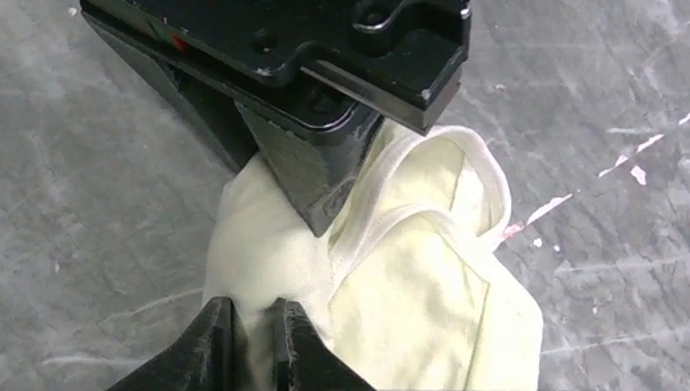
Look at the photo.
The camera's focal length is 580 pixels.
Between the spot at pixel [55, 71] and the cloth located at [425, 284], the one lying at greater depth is the cloth located at [425, 284].
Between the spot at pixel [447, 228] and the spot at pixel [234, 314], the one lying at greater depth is the spot at pixel [447, 228].
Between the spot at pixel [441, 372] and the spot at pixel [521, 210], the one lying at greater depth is the spot at pixel [521, 210].
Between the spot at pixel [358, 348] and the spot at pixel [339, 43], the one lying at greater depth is the spot at pixel [358, 348].
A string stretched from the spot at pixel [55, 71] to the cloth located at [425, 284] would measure 5.0 inches.
